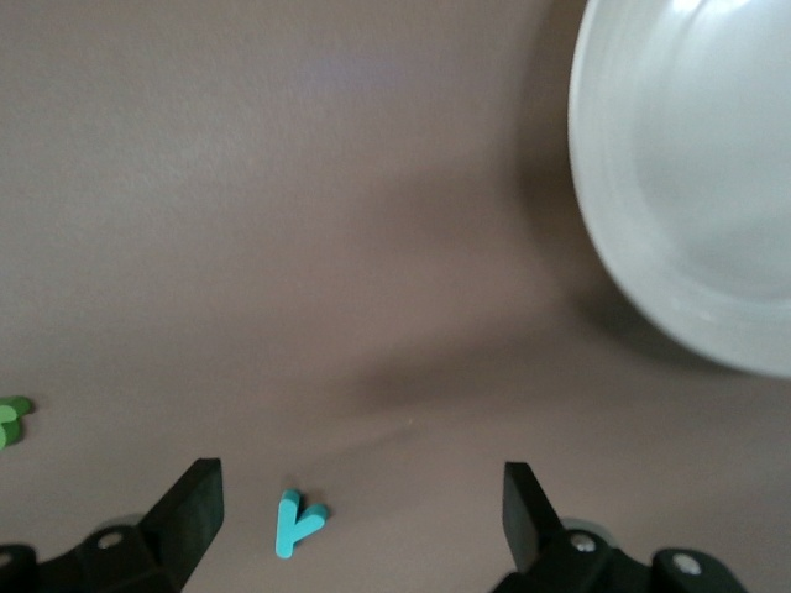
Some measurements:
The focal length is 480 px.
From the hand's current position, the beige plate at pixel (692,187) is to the right.
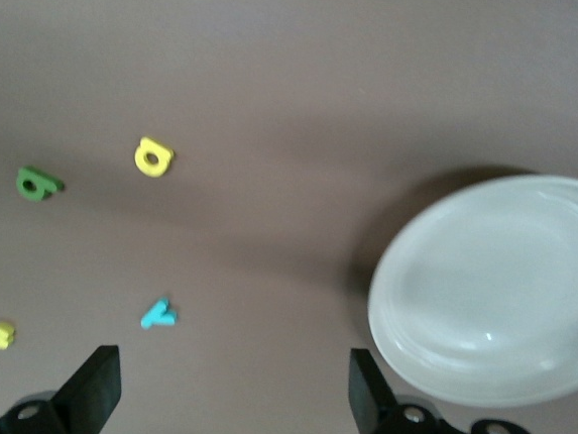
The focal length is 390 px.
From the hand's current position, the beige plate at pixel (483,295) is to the right.
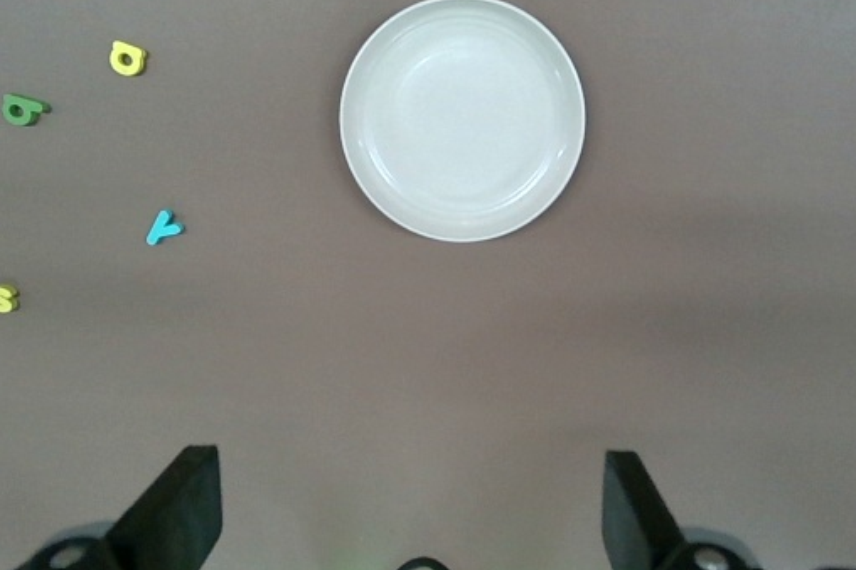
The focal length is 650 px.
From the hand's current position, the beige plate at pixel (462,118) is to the right.
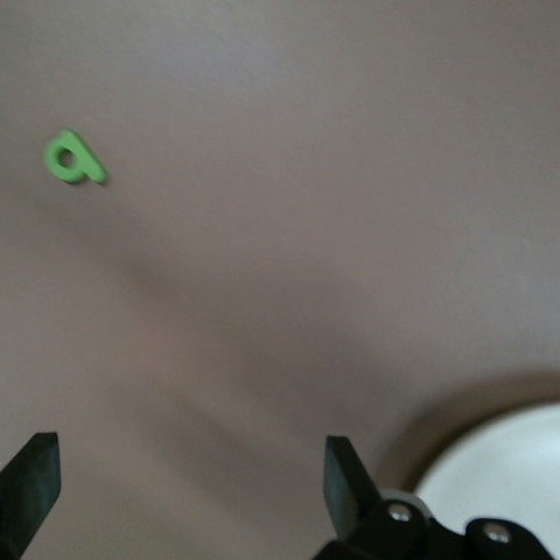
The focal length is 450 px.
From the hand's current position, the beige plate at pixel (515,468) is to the right.
